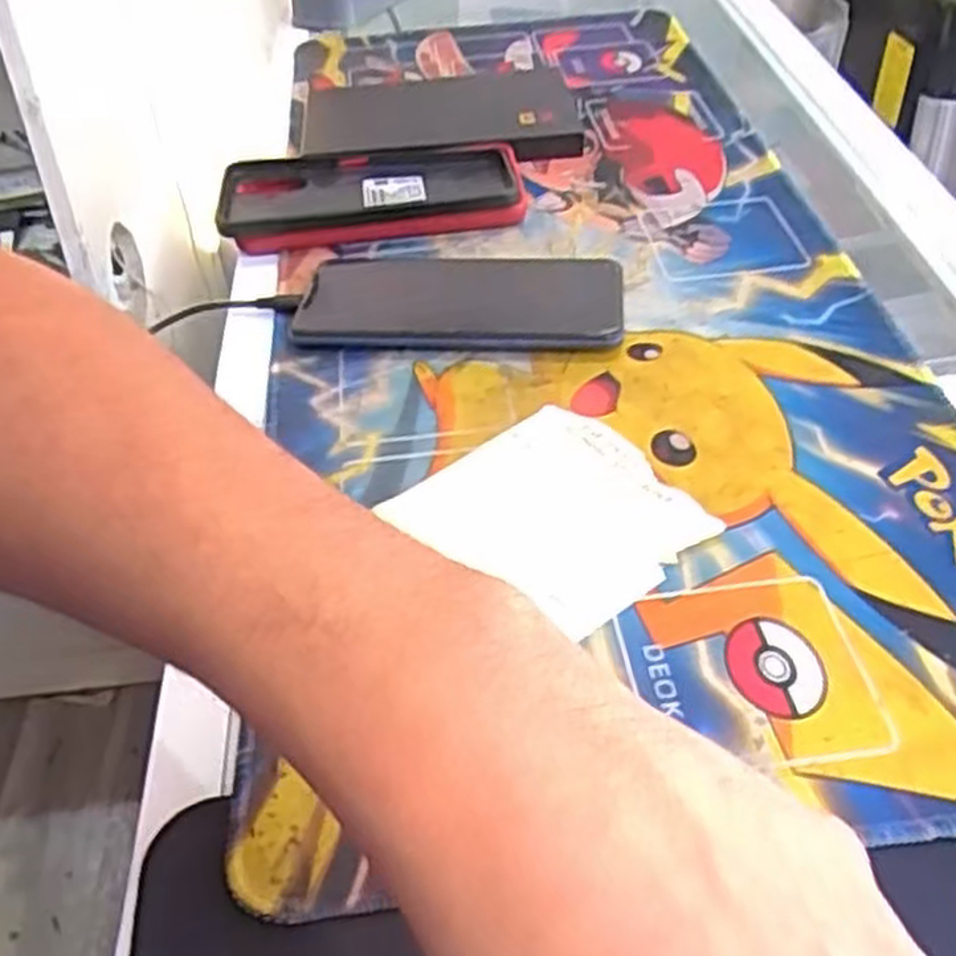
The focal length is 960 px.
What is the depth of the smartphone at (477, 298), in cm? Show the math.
Edge pixels: (297, 304), (622, 302)
Actual span parallel to the image plane: about 16.4 cm
Span in pixels = sqrt((622 - 297)^2 + (304 - 302)^2) = 325 px
Distance from the camera = focal length * actual span / span in pixels = 960 * 16.4 / 325 = 48.4 cm
